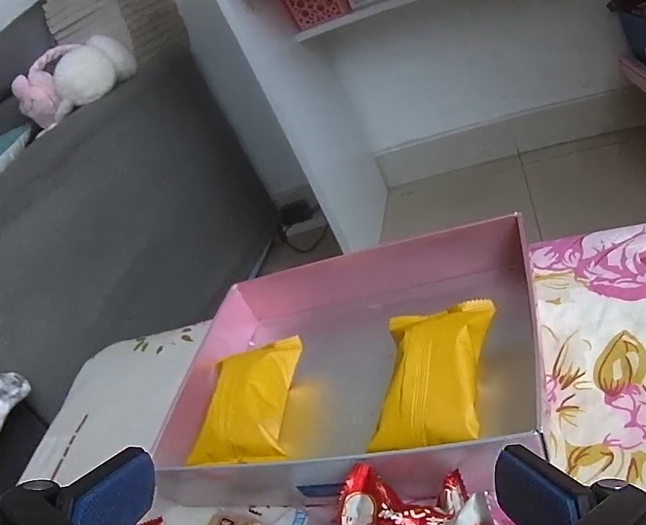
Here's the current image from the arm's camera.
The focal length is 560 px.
Seen from the camera, pixel (264,166) lies at a depth of 1286 mm.
Of pixel (112,80) and pixel (443,104), the one in front from the camera's view is pixel (112,80).
In this photo, of pixel (227,76) and pixel (489,272), the more distant one is pixel (227,76).
Judging by eye, pixel (514,113) is 1171 mm from the camera.
The camera is separated from pixel (535,186) by 1081 mm.
